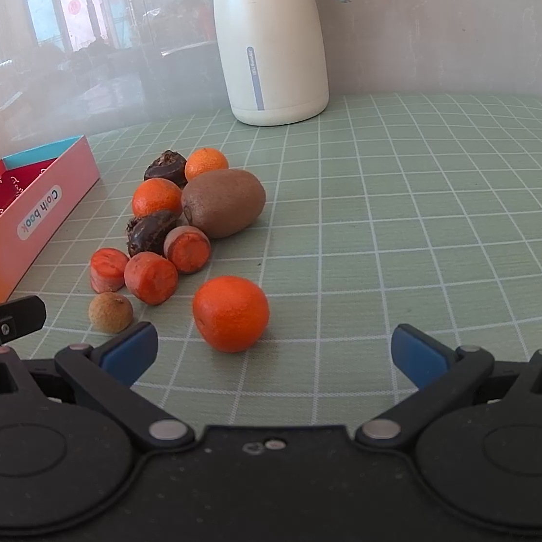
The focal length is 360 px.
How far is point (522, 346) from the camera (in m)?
0.150
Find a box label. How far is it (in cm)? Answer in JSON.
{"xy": [51, 199], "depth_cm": 30.4}
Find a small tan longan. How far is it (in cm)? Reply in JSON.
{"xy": [110, 313], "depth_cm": 19.2}
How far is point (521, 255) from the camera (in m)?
0.198
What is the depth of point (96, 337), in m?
0.201
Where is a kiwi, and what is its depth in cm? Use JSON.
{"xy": [221, 201], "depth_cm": 23.5}
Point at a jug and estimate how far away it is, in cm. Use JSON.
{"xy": [266, 19], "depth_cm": 33.8}
